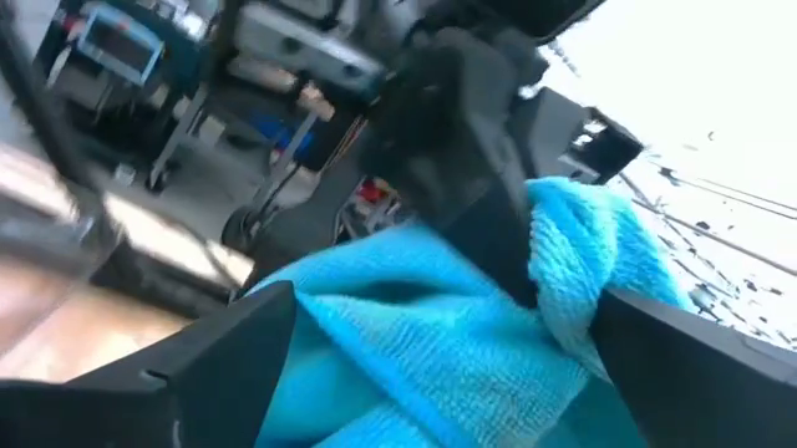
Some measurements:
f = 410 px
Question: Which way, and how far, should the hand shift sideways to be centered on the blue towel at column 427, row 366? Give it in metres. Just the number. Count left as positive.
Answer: 0.004

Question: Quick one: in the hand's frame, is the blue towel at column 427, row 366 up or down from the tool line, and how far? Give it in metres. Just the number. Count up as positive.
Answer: -0.009

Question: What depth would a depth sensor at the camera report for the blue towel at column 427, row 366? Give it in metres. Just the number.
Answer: 0.096

